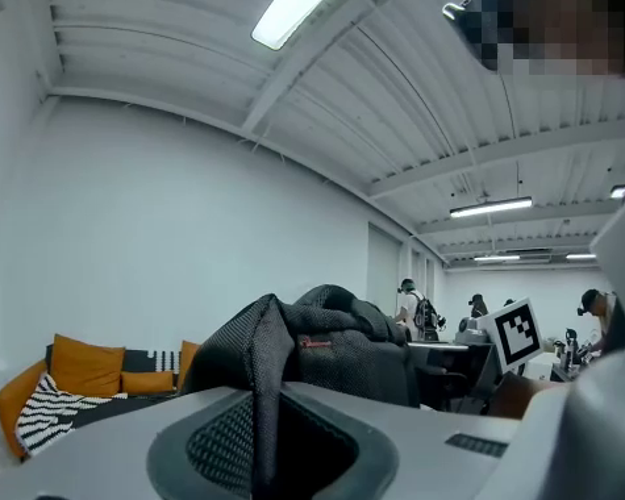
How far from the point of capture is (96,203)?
863 millimetres

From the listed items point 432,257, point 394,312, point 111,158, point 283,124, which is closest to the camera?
point 111,158

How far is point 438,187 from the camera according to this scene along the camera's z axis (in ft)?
8.589

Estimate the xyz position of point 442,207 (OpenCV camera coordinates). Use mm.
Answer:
(2120, -734, 3113)

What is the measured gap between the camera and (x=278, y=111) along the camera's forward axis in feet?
5.309

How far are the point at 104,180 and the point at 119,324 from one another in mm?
1031

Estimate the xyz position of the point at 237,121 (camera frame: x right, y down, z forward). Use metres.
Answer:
(-0.590, -1.141, 1.534)

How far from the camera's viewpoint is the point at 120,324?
84.6cm

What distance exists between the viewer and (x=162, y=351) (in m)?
0.993

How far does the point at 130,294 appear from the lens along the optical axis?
0.938 meters

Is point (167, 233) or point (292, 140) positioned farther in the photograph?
point (292, 140)

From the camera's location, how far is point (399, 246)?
3911mm

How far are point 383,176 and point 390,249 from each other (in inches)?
56.92

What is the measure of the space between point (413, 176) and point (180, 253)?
8.310ft

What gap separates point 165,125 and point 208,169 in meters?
0.554

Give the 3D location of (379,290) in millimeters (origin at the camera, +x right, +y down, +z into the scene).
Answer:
(1066, 603, 3095)

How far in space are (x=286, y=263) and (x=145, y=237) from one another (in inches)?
47.52

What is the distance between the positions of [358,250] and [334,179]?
3.125ft

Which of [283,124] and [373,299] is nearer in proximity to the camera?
[283,124]

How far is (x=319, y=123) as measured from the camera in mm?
1775

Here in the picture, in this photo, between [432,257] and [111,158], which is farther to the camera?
[432,257]

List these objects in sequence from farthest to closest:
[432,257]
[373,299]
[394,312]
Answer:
[432,257]
[394,312]
[373,299]

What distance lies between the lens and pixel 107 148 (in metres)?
0.939
